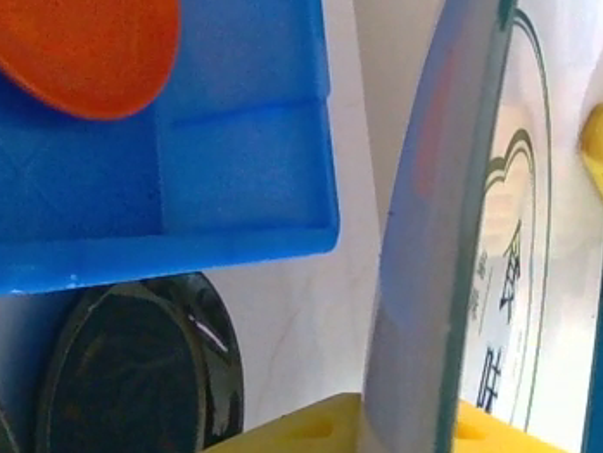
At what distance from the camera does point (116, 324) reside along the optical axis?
0.316 m

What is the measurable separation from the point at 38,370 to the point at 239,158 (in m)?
0.130

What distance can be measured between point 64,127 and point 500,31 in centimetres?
27.0

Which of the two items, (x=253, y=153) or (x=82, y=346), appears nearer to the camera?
(x=82, y=346)

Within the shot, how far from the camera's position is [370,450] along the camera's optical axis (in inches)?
2.49

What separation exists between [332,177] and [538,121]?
0.629 feet

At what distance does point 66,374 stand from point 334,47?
1.459 ft

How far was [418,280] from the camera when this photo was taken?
0.201 feet

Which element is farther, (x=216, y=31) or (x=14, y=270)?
(x=216, y=31)

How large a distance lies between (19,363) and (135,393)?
0.064 m

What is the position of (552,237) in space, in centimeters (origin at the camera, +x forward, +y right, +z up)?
(16.4, 6.2, -0.3)

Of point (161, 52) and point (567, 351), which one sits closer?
point (567, 351)

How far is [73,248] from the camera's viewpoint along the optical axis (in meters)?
0.173

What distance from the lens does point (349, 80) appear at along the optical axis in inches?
26.67

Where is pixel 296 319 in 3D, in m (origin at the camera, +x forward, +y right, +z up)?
(0.508, -0.003, -0.067)

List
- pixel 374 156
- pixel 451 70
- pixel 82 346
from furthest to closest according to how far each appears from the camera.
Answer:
pixel 374 156 → pixel 82 346 → pixel 451 70

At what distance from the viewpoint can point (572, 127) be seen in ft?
0.544

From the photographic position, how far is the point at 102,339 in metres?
0.309

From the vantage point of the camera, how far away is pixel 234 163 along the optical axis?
0.345 meters

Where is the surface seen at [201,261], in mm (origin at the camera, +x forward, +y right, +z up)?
(224, -32, -11)

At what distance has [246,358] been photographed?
17.25 inches

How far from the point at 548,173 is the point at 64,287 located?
0.388ft

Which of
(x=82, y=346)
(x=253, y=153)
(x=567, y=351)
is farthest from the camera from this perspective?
(x=253, y=153)
